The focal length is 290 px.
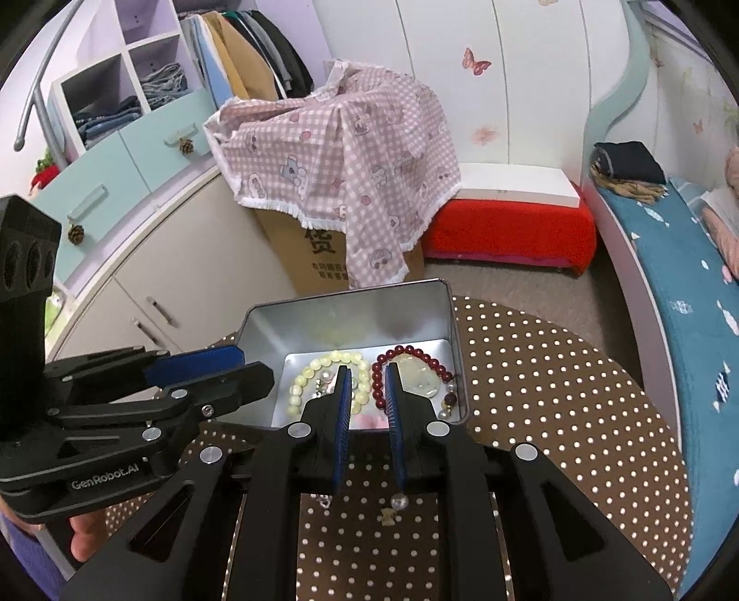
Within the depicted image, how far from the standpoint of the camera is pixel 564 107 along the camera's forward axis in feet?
2.541

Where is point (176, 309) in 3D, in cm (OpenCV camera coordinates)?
(-52.6, 0.5, 67.8)

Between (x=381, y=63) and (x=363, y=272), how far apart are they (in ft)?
3.393

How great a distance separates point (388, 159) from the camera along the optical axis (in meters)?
0.685

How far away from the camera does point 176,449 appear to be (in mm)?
70

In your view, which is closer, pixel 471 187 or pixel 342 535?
pixel 342 535

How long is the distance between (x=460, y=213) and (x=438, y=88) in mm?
600

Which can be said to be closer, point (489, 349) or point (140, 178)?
point (489, 349)

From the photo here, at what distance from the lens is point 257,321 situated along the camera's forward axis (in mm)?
207

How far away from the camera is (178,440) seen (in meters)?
0.073

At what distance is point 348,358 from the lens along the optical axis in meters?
0.228

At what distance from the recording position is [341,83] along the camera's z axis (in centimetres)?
93.1

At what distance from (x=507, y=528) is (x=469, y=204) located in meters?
1.126

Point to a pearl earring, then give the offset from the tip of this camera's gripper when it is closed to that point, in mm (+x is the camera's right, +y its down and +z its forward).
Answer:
(398, 501), offset (20, 81, 15)

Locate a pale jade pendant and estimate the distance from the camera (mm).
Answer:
[420,378], 199 mm

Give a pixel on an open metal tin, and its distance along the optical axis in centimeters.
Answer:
(439,318), 20.2 centimeters

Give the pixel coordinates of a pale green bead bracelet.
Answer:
[304,375]

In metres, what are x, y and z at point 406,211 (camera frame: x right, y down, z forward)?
(0.125, -0.284, 0.805)

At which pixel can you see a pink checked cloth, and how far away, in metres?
[342, 153], 0.586 metres

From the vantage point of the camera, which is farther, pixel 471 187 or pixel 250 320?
pixel 471 187

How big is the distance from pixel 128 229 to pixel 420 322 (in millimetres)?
837

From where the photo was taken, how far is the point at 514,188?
0.931m

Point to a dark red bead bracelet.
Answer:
(415,353)
